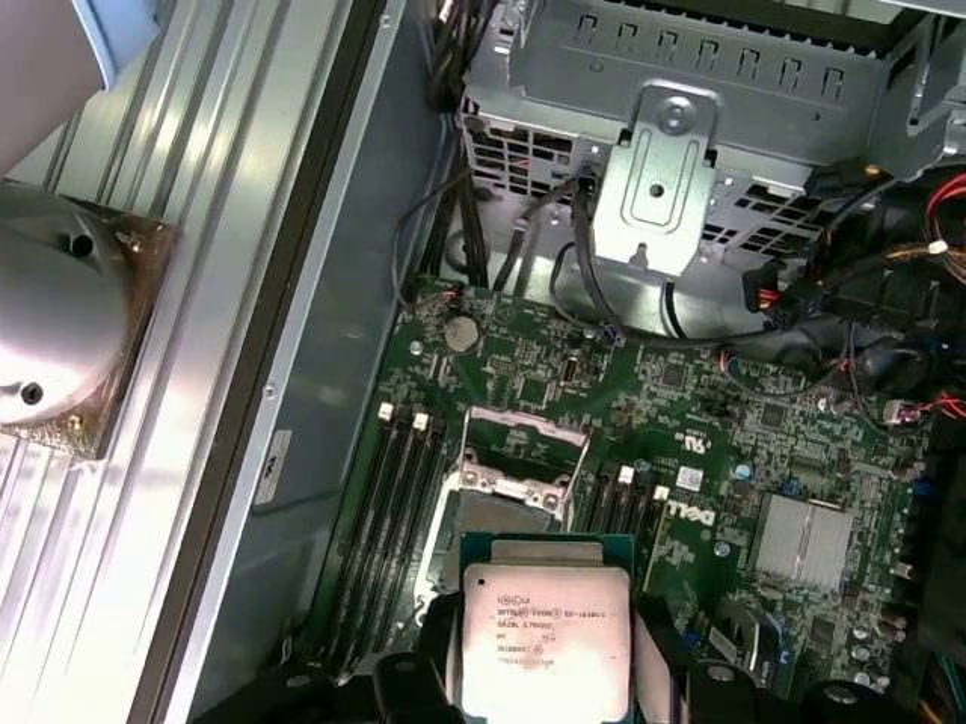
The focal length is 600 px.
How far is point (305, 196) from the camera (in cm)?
20.5
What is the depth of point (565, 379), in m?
0.331
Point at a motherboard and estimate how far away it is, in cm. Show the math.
Position in the image: (518, 421)
Opposite edges: (353, 467), (898, 609)
Size in pixels = √((898 − 353)² + (609 − 467)²) = 563 px
True size ≈ 30.9 cm
Depth = focal length × true size ÷ size in pixels = 600 × 30.9 ÷ 563 = 32.9 cm
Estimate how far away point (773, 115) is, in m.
0.266
